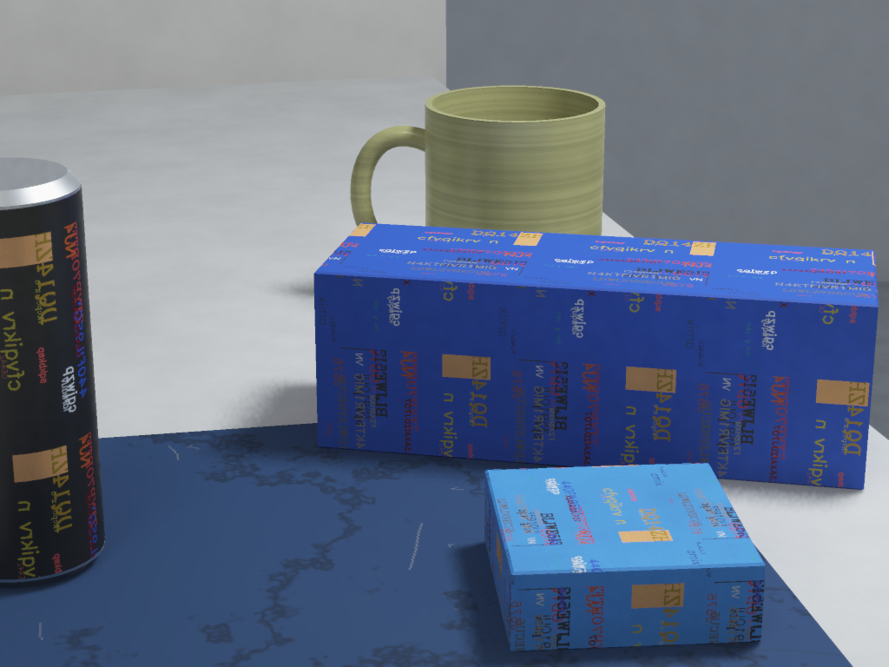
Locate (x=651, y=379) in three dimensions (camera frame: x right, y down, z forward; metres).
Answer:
(0.077, 0.017, 0.679)

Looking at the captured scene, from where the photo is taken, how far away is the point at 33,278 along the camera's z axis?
56.9cm

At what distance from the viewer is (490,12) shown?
3393mm

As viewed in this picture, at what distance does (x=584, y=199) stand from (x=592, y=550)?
30.1 centimetres

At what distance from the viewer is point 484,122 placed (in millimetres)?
815

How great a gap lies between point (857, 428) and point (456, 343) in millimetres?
151

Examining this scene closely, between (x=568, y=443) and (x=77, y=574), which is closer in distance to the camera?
(x=77, y=574)

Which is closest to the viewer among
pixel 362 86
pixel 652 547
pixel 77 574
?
pixel 652 547

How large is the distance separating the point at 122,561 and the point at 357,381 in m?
0.126

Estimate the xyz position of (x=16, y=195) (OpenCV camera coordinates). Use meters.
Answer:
(-0.131, -0.042, 0.561)

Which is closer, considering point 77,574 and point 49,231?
point 49,231

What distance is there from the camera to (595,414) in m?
0.688

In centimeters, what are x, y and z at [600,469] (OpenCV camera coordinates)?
(5.3, 4.6, 62.7)

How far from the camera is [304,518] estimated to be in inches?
25.74

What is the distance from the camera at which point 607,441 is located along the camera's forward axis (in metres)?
0.691

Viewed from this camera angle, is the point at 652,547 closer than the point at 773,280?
Yes

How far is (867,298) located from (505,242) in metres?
0.148

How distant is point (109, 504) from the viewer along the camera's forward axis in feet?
2.185

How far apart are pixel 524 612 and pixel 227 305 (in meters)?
0.370

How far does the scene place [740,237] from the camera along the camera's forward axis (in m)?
3.443

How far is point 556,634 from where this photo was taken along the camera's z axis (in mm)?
560

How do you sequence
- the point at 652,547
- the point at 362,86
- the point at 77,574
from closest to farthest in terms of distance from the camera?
the point at 652,547 → the point at 77,574 → the point at 362,86

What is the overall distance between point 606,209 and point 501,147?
267.5cm
